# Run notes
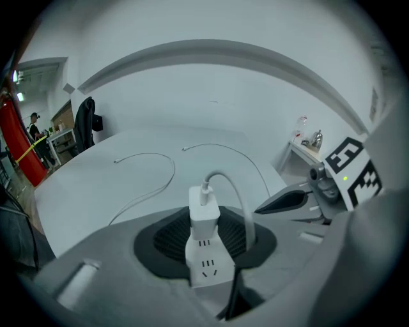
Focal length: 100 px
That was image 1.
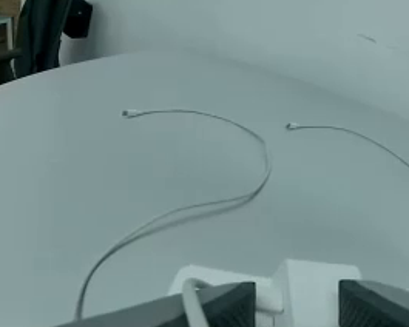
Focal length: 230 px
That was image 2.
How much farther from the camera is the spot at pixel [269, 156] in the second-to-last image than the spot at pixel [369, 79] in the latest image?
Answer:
25.1 centimetres
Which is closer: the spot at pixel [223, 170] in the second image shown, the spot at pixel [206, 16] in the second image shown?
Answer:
the spot at pixel [223, 170] in the second image shown
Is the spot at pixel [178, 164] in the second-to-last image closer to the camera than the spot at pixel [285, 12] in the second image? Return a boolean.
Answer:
true
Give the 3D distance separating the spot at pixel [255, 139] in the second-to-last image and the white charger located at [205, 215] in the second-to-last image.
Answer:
~102.6 centimetres
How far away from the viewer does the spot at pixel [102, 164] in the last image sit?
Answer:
~29.7 centimetres
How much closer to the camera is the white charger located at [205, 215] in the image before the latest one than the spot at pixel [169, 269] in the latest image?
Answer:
9.9 centimetres
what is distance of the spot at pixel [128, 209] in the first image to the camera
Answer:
~16.6 centimetres
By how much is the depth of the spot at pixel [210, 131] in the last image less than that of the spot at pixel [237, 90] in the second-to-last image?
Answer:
33.0 centimetres
